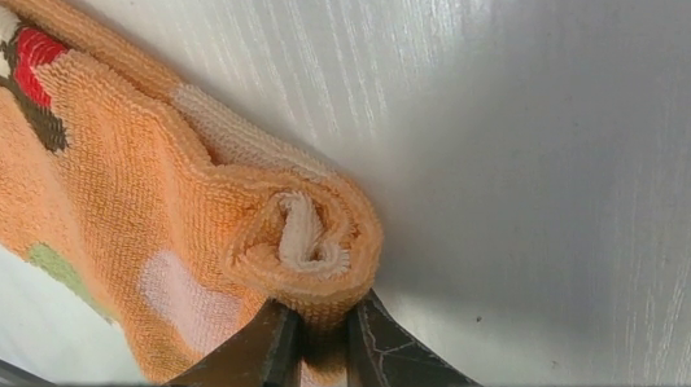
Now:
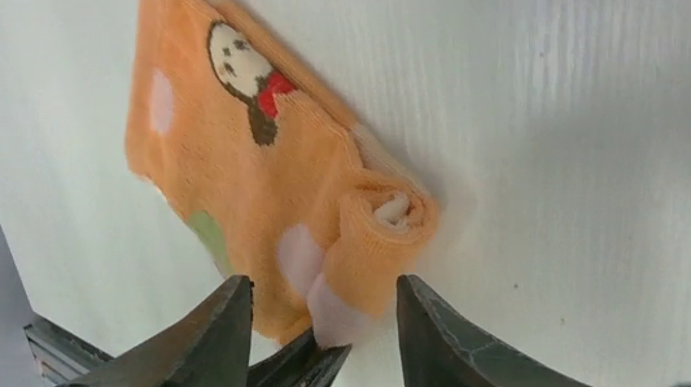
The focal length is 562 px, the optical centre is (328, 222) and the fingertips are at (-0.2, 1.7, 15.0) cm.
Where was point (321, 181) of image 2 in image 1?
[162, 190]
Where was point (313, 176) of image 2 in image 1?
[146, 183]
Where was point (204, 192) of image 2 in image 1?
[27, 220]
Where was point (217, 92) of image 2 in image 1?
out of view
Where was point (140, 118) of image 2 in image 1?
out of view
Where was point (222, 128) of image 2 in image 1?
[1, 131]
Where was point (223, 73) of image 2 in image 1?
out of view
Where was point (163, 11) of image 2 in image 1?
out of view
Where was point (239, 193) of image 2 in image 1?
[66, 219]
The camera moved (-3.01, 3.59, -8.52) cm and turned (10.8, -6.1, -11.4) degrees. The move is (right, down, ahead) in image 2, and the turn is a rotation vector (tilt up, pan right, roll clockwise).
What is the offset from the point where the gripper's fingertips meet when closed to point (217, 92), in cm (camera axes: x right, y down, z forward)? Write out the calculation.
Same point in image 1: out of view, so can't triangulate
Depth by eye ≈ 26.9 cm
Right of the camera = (x − centre x) × depth / focal length = (217 − 328) × 26.9 / 562 = -5.3 cm
Down from the camera = (y − centre y) × depth / focal length = (92 − 222) × 26.9 / 562 = -6.2 cm
Offset = (right, down, depth) − fingertips = (-5.3, -6.2, 26.9) − (-0.2, 1.7, 15.0) = (-5.1, -7.9, 11.9) cm
Between the fingers? no
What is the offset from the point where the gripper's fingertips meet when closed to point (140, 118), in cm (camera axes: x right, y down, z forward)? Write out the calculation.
Same point in image 1: out of view, so can't triangulate
Depth by eye ≈ 31.6 cm
Right of the camera = (x − centre x) × depth / focal length = (140 − 328) × 31.6 / 562 = -10.6 cm
Down from the camera = (y − centre y) × depth / focal length = (118 − 222) × 31.6 / 562 = -5.8 cm
Offset = (right, down, depth) − fingertips = (-10.6, -5.8, 31.6) − (-0.2, 1.7, 15.0) = (-10.4, -7.5, 16.6) cm
Between the fingers? no
